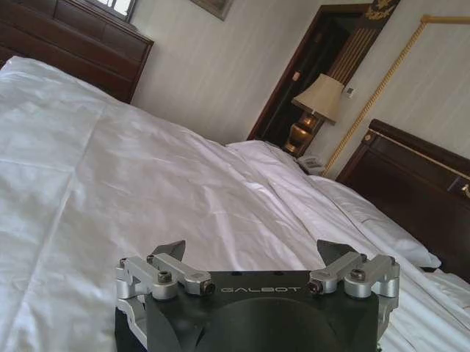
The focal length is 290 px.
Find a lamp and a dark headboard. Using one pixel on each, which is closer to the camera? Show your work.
Lamp: pixel (313, 103), depth: about 237.0 cm
Dark headboard: pixel (418, 184), depth: about 177.7 cm
Compare the depths: 177.7 < 237.0
Closer to the camera: dark headboard
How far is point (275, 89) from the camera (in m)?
3.648
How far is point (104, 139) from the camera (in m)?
0.906
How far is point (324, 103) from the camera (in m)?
2.366
